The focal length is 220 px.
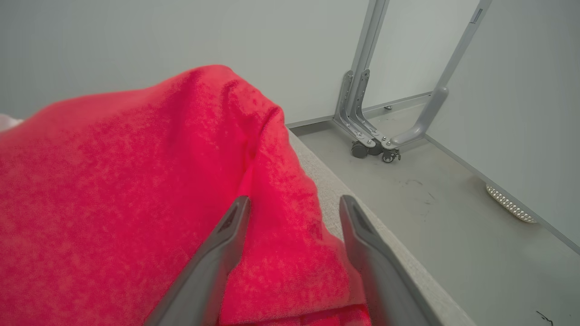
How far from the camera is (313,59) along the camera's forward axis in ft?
2.190

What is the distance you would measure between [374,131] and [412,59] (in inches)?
13.39

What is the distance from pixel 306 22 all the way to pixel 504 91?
20.08 inches

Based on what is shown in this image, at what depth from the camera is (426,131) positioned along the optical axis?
2.247ft

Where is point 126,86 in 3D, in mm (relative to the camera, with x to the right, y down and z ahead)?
(-360, -211, 491)

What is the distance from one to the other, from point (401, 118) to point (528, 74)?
501 mm

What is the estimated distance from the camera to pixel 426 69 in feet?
2.993

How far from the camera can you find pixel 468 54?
518mm

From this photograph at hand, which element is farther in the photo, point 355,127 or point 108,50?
point 355,127

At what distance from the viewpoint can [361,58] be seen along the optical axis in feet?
2.383

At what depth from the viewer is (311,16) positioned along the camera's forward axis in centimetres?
58.1

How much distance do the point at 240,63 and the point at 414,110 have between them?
2.707 feet

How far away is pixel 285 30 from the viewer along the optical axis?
1.894ft

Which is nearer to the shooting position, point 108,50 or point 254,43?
point 108,50

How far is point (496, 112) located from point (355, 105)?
1.358 ft

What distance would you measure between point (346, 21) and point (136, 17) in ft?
1.734

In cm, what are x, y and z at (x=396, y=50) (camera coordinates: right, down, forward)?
(38.0, -45.8, 76.4)

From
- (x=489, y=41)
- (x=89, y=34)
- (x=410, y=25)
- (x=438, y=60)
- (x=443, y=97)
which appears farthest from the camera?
(x=438, y=60)

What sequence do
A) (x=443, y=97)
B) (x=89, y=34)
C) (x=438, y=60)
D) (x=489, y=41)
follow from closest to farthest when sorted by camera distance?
(x=89, y=34) < (x=489, y=41) < (x=443, y=97) < (x=438, y=60)

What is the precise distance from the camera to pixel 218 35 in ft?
1.693

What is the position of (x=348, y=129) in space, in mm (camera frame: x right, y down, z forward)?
(215, -183, 791)

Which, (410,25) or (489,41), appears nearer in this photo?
(489,41)

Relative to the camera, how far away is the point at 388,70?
810 millimetres
